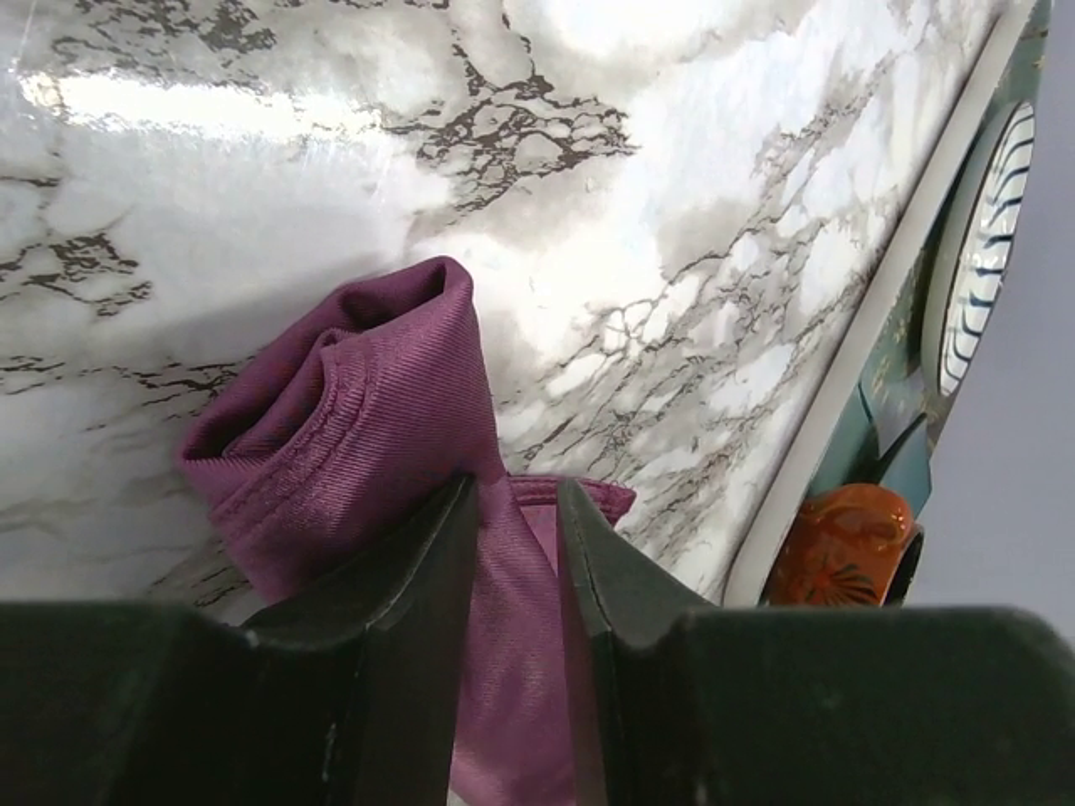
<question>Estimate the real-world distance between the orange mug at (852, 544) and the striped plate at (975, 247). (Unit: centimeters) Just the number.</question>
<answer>32.6</answer>
